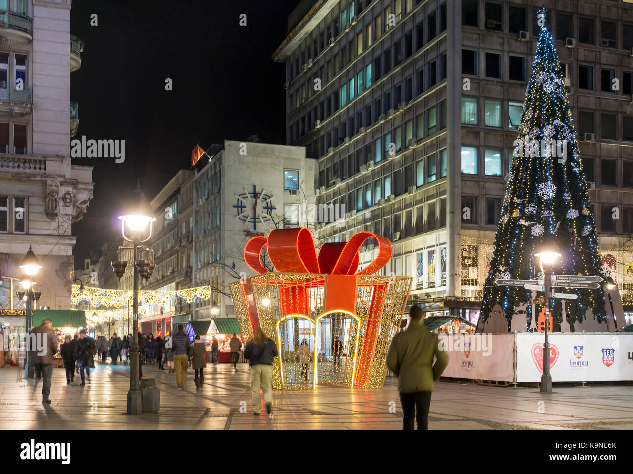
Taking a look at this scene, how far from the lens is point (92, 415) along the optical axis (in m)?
16.1

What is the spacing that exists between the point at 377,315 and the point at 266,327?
3.36 m

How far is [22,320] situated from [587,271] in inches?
1040

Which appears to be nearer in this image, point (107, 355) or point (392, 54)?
point (392, 54)

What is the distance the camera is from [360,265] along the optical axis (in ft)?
189

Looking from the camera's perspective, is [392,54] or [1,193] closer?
[1,193]

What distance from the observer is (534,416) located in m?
16.4

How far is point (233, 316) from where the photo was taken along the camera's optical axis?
70.8 meters

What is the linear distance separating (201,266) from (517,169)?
165 ft

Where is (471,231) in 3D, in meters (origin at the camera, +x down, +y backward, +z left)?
(-0.31, -46.98, -8.43)

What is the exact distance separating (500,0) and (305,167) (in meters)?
25.1

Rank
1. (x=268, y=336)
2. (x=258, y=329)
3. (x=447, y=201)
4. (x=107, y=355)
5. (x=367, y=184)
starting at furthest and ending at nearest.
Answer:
(x=107, y=355) > (x=367, y=184) > (x=447, y=201) > (x=268, y=336) > (x=258, y=329)

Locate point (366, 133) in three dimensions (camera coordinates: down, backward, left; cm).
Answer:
(-708, -5874, -341)

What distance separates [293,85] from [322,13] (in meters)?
9.42

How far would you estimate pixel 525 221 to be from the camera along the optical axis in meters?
31.1

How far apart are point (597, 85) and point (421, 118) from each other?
10.3 meters

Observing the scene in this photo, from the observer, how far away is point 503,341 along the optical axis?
26738 millimetres

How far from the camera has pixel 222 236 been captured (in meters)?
70.0

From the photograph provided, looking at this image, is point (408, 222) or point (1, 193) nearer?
point (1, 193)

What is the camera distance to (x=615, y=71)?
5100 cm

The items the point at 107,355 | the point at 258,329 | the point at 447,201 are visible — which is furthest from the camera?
the point at 107,355

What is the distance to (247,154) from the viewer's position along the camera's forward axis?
70511 millimetres

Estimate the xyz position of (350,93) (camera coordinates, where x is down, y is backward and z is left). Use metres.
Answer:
(-10.38, -62.31, -2.47)
